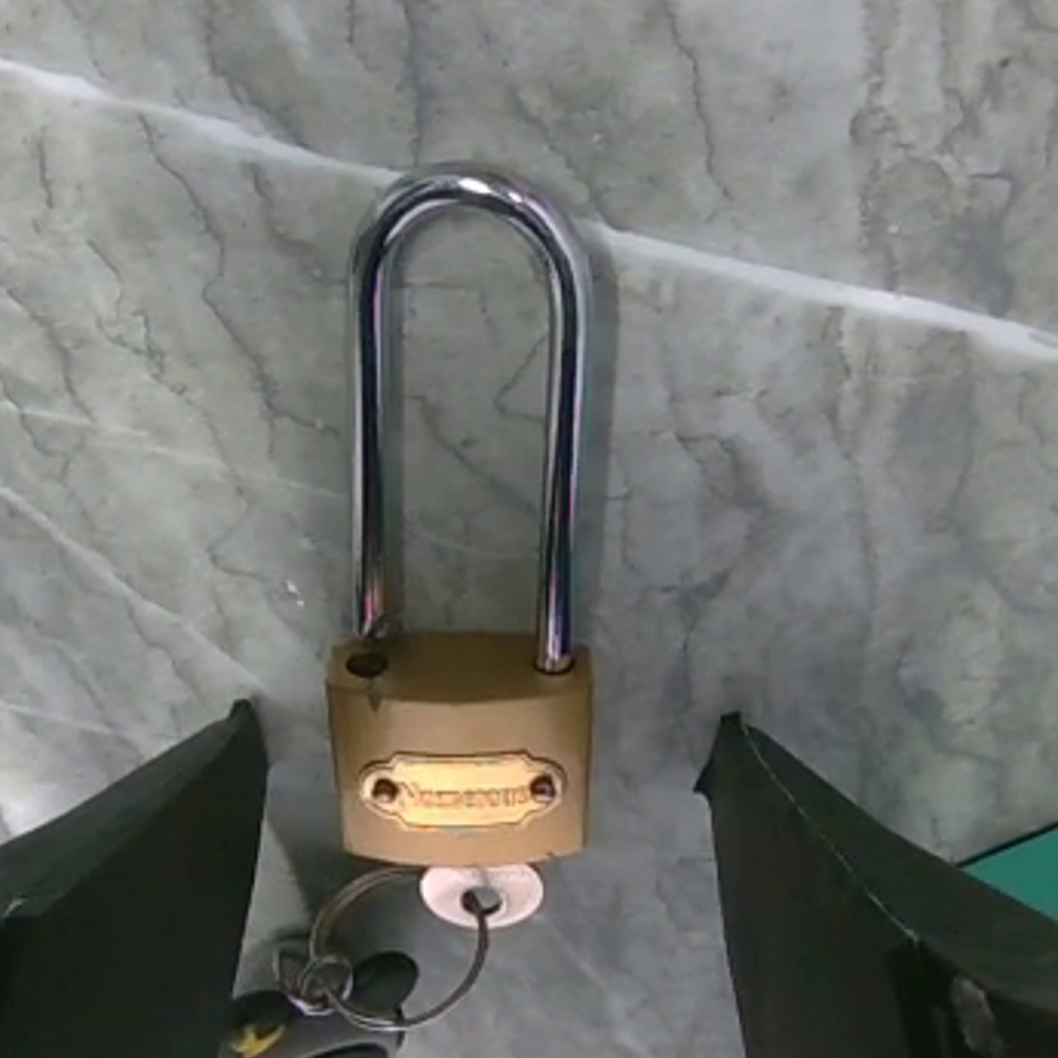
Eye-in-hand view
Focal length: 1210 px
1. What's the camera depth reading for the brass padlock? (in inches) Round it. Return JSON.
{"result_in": 5}
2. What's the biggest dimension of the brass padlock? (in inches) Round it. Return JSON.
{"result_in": 3}
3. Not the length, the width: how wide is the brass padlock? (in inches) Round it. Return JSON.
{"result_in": 1}
